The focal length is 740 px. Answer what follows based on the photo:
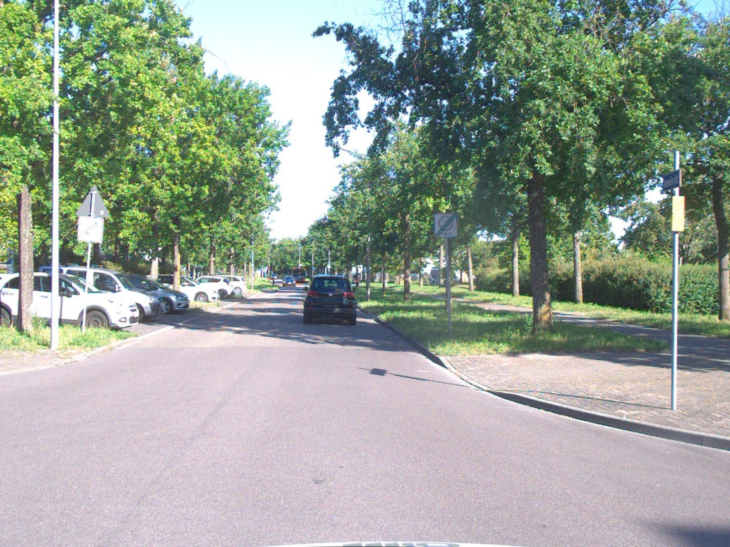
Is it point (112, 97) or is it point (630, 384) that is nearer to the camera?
point (630, 384)

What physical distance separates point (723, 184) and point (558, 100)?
11879 millimetres

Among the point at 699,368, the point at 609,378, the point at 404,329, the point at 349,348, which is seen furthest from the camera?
the point at 404,329

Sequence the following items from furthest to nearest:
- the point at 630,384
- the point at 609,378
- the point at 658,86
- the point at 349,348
1. the point at 349,348
2. the point at 658,86
3. the point at 609,378
4. the point at 630,384

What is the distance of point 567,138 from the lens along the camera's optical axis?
1566cm

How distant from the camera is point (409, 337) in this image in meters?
19.8

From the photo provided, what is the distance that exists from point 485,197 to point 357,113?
4764mm

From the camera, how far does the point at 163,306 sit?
25919 millimetres

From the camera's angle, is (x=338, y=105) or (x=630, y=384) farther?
(x=338, y=105)

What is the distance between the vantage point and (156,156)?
107ft

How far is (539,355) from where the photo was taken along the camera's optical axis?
47.6ft

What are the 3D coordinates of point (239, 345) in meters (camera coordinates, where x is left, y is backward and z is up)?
(2.96, -17.35, -1.62)

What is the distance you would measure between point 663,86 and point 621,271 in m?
24.1

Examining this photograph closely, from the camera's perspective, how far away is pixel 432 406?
9.39m

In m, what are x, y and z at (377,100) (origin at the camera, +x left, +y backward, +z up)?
(-0.31, -18.86, 4.22)

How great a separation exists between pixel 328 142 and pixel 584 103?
730 centimetres

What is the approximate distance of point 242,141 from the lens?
110 ft

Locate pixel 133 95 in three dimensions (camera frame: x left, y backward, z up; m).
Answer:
(6.28, -19.96, 4.61)

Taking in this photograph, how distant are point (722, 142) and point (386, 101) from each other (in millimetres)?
9762

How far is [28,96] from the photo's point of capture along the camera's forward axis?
1379cm

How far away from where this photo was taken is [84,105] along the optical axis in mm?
19819

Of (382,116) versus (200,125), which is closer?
(382,116)

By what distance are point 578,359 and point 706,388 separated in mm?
3556
